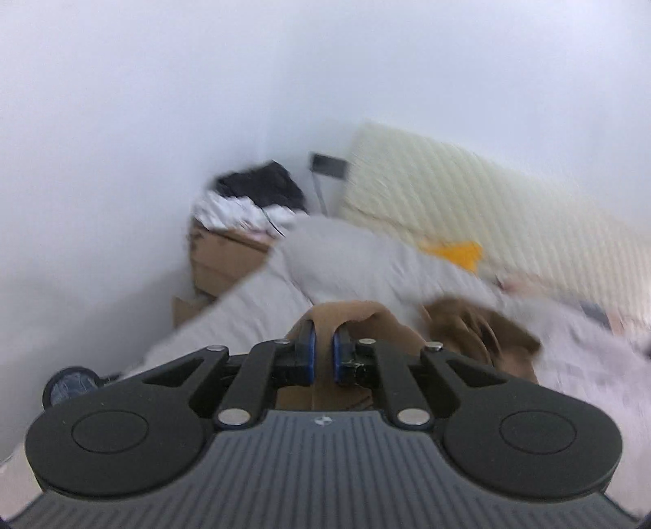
**Tell me the distance between the camera and point <167, 22>.
A) 16.7 in
B) 26.8 in**
B)

**Depth reading at point <157, 216>?
A) 39.5 in
B) 78.2 in
C) 19.9 in
D) 10.1 in**
A)

**What's the distance to point <408, 80> from the camera position?
A) 44.0 in
B) 62.6 in**
A)

**Camera-to-point <474, 70> range?
A) 25.3 in
B) 10.5 in
C) 39.4 in
D) 16.3 in**
C)

**distance from camera to point <477, 58>?
A) 38.5 in
B) 17.5 in
C) 3.6 in
D) 8.0 in**
A)

**what's the real distance point <190, 148> to point <474, 70>
A) 27.2 in
B) 47.0 in
C) 15.7 in**
B)

